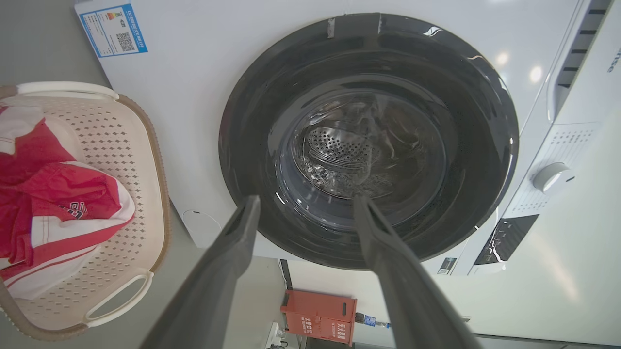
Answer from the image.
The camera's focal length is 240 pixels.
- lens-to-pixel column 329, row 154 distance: 0.487 m
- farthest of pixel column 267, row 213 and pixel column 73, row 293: pixel column 267, row 213
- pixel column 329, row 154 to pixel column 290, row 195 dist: 0.117 m
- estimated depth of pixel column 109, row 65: 0.403 m
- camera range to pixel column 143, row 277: 0.382 m
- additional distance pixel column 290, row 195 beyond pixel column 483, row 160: 0.143 m
